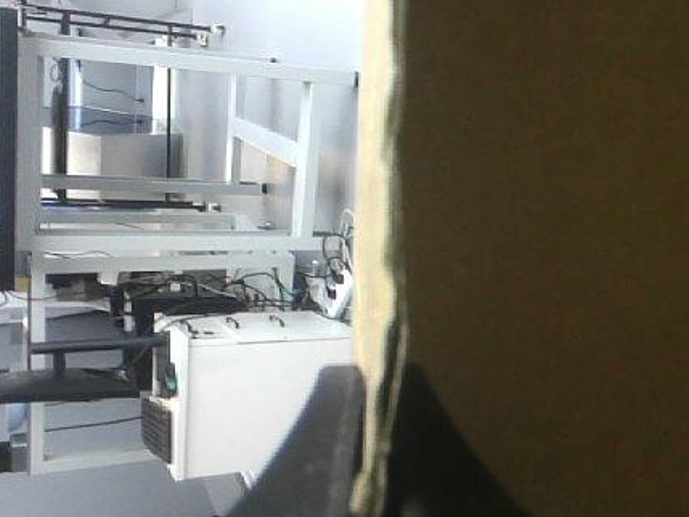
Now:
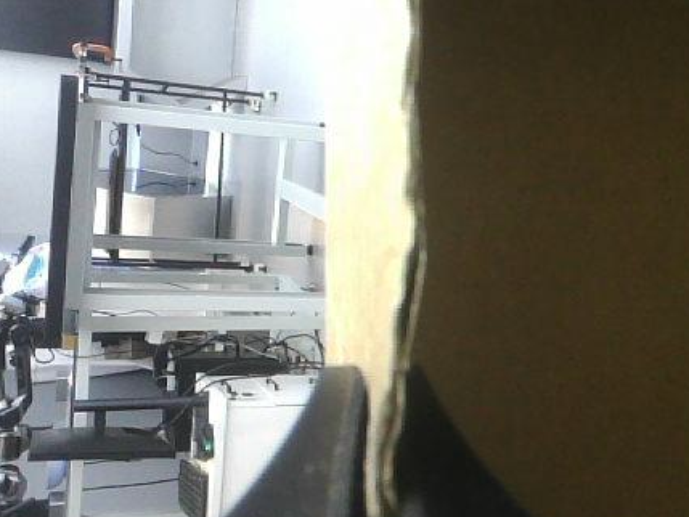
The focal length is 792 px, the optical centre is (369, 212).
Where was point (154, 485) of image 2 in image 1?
[118, 424]
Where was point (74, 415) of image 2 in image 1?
[32, 357]
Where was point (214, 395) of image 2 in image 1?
[175, 335]
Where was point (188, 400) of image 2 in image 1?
[148, 340]
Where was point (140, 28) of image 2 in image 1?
out of view
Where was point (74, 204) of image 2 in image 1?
[20, 144]
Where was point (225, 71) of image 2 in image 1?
[168, 3]
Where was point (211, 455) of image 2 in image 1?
[174, 393]
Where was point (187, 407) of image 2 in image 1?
[147, 347]
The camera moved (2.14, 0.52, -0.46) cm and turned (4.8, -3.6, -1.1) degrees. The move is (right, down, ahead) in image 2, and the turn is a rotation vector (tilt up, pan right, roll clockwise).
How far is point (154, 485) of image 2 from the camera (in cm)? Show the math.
In image 1: (118, 424)
Lens distortion: small
Without the rotation = (118, 424) rotated by (-4.8, 3.6, 1.1) degrees = (161, 488)
Shift in x = 161 − 154 = 7 px, too small to triangulate
Estimated depth ≈ 321.8 cm
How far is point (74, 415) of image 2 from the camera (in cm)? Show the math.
In image 1: (32, 357)
Lens distortion: small
Without the rotation = (32, 357) rotated by (-4.8, 3.6, 1.1) degrees = (80, 416)
Shift in x = 80 − 74 = 6 px, too small to triangulate
Estimated depth ≈ 258.7 cm
